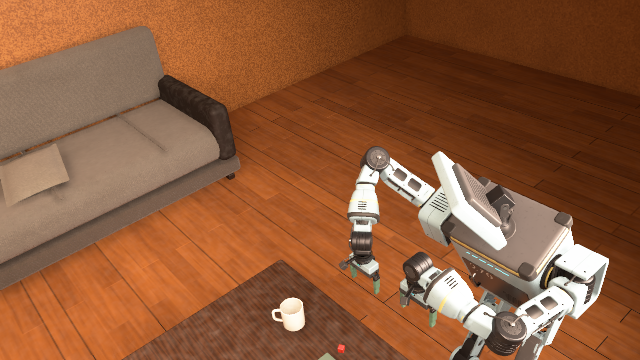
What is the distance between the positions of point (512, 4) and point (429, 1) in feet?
3.530

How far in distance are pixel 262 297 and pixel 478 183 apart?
1.028m

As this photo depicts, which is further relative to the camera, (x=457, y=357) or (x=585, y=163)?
(x=585, y=163)

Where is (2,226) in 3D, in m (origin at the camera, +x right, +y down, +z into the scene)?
(-2.016, 0.295, 3.478)

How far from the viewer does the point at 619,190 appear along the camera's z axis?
3855 millimetres

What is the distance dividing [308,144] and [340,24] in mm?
1871

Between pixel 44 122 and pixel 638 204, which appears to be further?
pixel 44 122

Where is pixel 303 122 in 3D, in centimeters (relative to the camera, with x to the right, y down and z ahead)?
(-15.5, -54.2, 516.0)

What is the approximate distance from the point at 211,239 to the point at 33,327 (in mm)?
1212

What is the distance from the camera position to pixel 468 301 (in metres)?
1.566

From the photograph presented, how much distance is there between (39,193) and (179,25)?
1933 mm

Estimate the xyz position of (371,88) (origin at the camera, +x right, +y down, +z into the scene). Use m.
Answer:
(0.528, -0.938, 5.615)

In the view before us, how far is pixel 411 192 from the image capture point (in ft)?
6.577

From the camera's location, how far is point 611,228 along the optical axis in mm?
3544

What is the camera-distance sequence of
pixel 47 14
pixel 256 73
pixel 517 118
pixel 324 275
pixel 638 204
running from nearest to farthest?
pixel 324 275, pixel 638 204, pixel 47 14, pixel 517 118, pixel 256 73

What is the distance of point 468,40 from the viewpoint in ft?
19.997

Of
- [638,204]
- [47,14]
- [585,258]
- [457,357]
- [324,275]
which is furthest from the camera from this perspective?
[47,14]

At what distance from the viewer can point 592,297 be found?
5.750 feet

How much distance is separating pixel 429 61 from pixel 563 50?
53.76 inches

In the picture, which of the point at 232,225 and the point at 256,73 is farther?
the point at 256,73

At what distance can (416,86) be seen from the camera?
5548 millimetres

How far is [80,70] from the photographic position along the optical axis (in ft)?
13.895

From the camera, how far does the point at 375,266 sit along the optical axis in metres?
1.972
